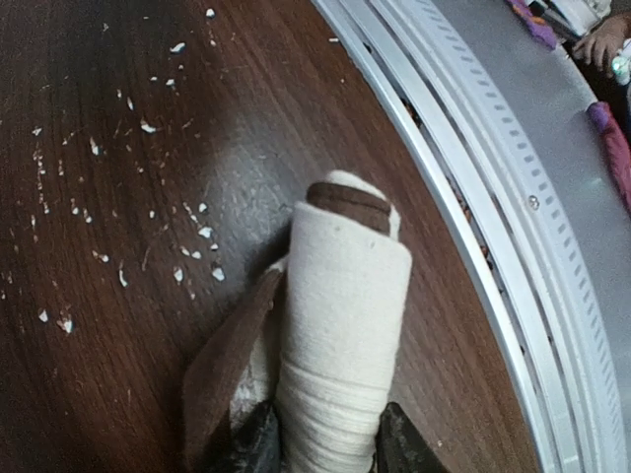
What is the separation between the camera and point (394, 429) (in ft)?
0.246

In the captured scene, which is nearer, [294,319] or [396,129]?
[294,319]

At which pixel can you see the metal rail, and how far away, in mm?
[473,197], 166 mm

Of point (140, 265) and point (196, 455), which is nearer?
point (196, 455)

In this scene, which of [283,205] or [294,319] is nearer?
[294,319]

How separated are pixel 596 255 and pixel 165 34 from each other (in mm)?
341

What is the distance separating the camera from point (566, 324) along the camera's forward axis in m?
0.174

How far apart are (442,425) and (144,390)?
0.380 ft

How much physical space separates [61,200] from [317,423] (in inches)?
4.20

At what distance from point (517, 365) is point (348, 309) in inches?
4.96

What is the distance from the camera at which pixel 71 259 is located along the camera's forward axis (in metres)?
0.085

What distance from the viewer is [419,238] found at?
14.2cm

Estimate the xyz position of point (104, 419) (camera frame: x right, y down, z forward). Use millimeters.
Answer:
(-67, 52, 76)

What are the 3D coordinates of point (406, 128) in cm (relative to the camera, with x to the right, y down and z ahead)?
(4.2, -6.1, 16.0)

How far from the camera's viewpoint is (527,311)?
161 mm

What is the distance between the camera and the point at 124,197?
0.097 m

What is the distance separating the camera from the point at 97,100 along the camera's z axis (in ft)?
0.329

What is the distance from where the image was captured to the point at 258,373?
0.090 metres

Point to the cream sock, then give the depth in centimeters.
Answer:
(340, 325), 8.0 centimeters
